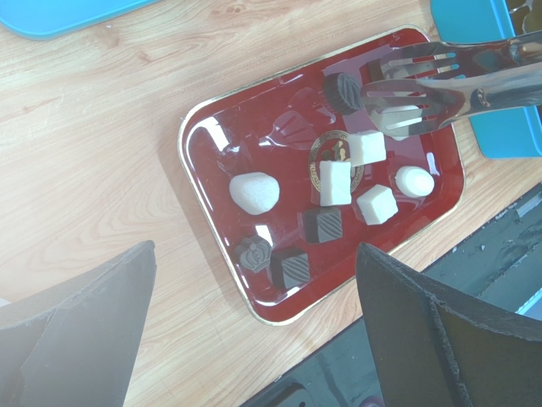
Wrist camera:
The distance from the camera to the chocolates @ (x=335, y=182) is 285 mm.
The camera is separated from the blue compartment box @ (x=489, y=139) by 369 mm.
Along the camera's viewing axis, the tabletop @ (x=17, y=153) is 204 mm out.
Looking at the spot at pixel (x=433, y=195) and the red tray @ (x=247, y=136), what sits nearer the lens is the red tray @ (x=247, y=136).
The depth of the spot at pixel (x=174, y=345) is 253 mm.
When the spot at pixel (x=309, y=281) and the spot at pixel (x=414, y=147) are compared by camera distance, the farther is the spot at pixel (x=414, y=147).
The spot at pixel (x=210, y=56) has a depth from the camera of 251 mm.
